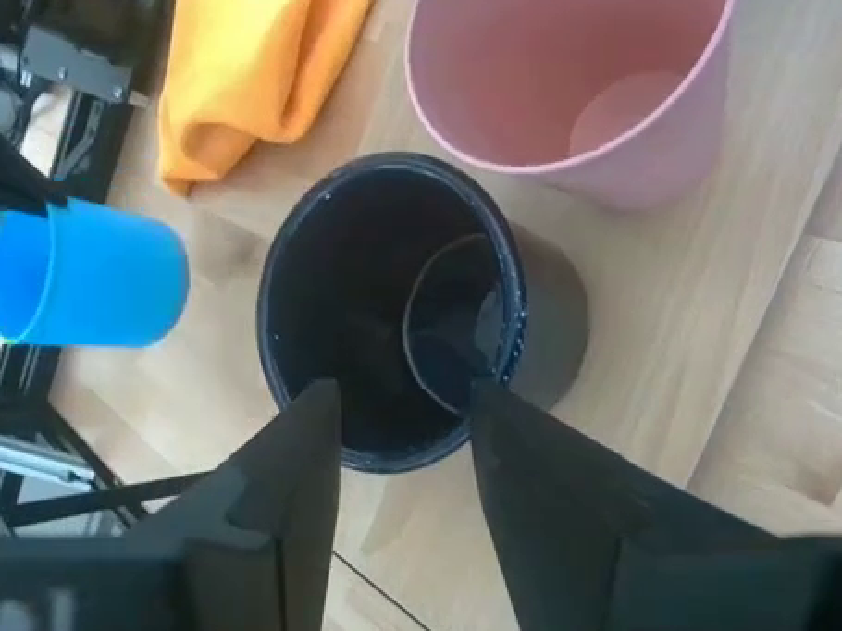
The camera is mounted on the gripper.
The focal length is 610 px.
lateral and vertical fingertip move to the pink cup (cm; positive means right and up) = [7, 6]
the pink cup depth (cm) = 22
